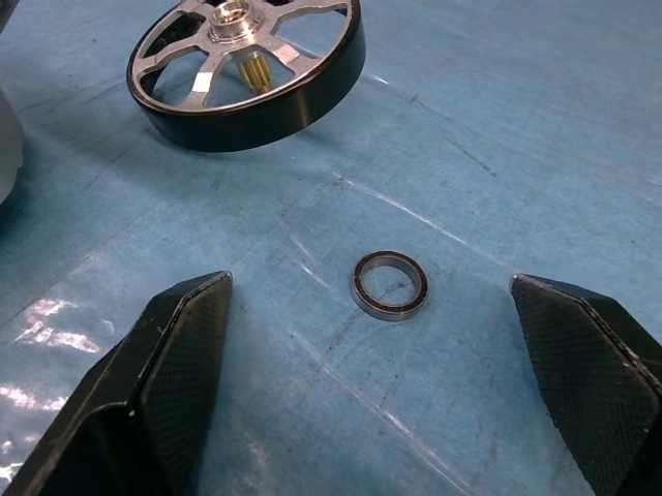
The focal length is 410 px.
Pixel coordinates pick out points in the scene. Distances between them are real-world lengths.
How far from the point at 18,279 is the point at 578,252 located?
0.156 m

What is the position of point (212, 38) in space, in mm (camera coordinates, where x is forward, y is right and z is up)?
(135, -38, 72)

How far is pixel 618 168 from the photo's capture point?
14.8 centimetres

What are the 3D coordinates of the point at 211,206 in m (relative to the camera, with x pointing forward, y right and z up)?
(0.122, -0.035, 0.014)

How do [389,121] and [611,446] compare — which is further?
[389,121]

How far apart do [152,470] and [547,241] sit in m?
0.119

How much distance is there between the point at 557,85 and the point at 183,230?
0.582ft

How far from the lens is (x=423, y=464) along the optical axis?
8.4 centimetres

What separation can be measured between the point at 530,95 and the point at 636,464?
0.526ft

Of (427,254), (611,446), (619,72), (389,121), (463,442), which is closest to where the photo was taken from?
(611,446)

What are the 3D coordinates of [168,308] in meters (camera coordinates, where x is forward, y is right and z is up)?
(0.075, -0.029, -0.010)

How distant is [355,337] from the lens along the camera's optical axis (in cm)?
10.1

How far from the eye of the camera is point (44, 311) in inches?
3.88

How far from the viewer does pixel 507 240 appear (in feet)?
0.406

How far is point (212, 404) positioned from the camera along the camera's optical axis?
3.44 inches

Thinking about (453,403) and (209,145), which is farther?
(209,145)

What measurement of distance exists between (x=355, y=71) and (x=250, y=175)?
0.155 feet

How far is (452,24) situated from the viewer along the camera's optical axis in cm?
21.7

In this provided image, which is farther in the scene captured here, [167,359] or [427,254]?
[427,254]

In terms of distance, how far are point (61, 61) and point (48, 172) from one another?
0.071 metres

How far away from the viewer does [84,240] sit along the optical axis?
0.111m

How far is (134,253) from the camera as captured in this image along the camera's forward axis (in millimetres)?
110

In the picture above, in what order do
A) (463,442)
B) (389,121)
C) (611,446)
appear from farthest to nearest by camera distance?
(389,121), (463,442), (611,446)
